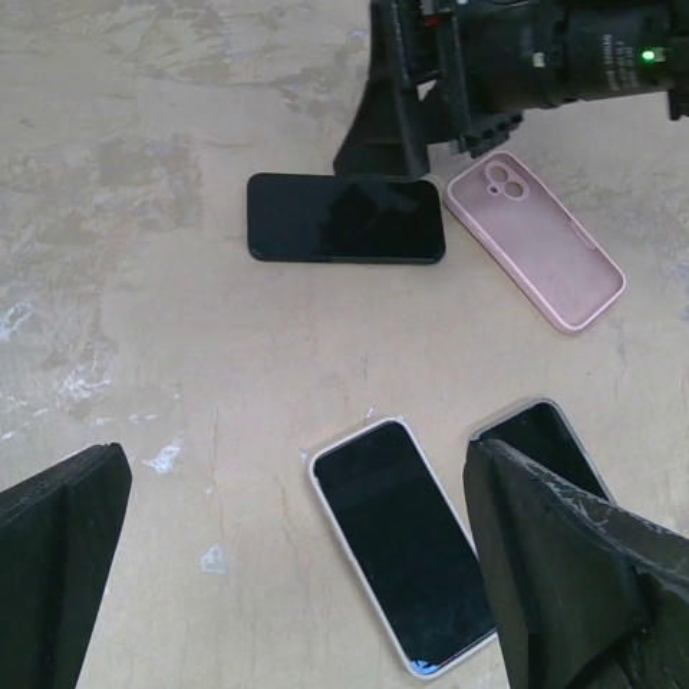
If I wanted my jaws lined up with the pink rubbery phone case seen at (501, 201), how far would I slide sideways, in cm? Roughly is fine. 15 cm right
If I wanted my jaws lined up with the black phone seen at (534, 427), how far would I slide sideways, in cm? Roughly is fine. 15 cm right
How deep is the pink rubbery phone case seen at (501, 201) relative to the fingertips, in the gripper's pointing direction, in cm? Roughly is fine. 34 cm
Tell me how much farther the gripper must advance to line up with the black phone seen at (534, 427). I need it in cm. Roughly is fine. 17 cm
